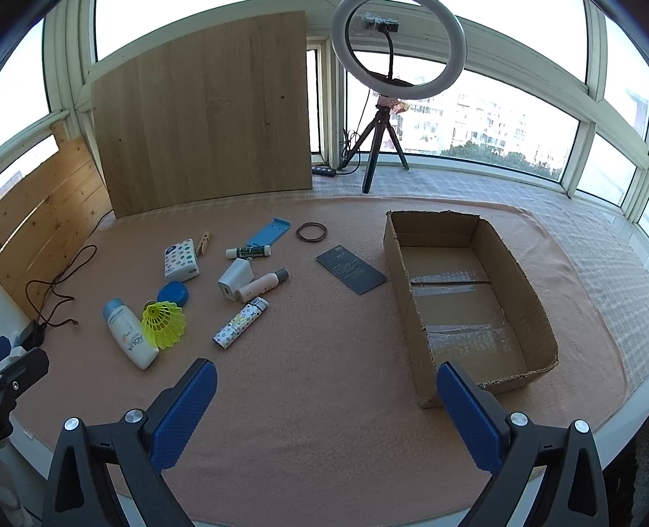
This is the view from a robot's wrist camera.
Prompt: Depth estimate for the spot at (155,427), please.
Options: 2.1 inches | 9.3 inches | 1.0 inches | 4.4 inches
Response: 2.1 inches

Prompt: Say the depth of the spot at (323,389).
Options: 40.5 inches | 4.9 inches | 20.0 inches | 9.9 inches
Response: 9.9 inches

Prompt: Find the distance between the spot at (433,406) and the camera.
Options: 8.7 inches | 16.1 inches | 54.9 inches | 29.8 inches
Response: 8.7 inches

